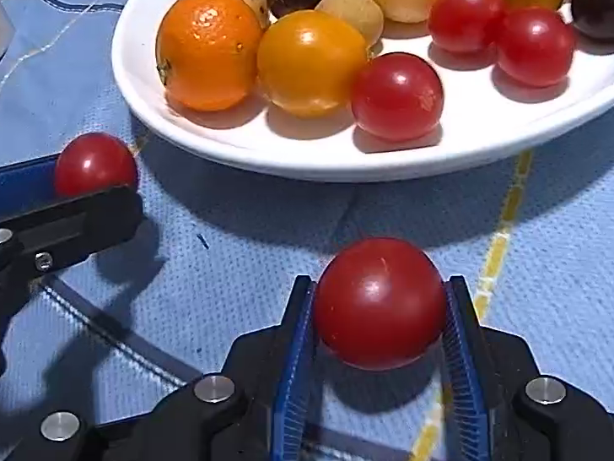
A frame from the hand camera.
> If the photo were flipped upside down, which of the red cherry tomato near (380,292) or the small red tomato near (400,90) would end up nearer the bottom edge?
the small red tomato
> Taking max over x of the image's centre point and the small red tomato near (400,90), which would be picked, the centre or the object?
the object
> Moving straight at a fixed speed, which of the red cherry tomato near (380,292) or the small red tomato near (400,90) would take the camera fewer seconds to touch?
the red cherry tomato
